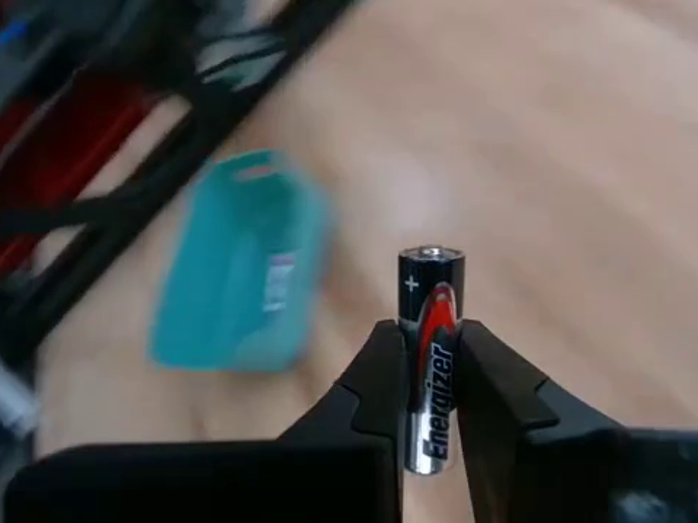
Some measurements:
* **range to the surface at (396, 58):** 376 mm.
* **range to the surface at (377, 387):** 72 mm.
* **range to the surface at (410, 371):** 96 mm.
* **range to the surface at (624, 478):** 39 mm.
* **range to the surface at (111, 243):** 530 mm.
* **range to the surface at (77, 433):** 460 mm.
